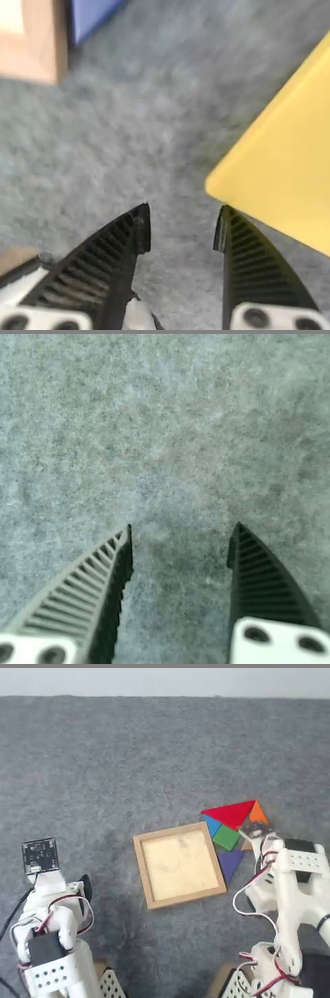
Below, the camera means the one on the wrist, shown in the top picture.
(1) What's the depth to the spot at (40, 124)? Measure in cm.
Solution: Roughly 12.1 cm.
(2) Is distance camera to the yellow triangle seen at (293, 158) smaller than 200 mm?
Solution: Yes
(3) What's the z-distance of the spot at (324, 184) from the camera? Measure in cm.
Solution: Roughly 12.0 cm from the viewpoint.
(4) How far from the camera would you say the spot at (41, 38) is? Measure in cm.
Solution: About 9.2 cm.
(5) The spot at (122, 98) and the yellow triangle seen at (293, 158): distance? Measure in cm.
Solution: About 6.6 cm apart.
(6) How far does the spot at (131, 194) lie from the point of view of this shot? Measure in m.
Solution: 0.137 m from the camera.
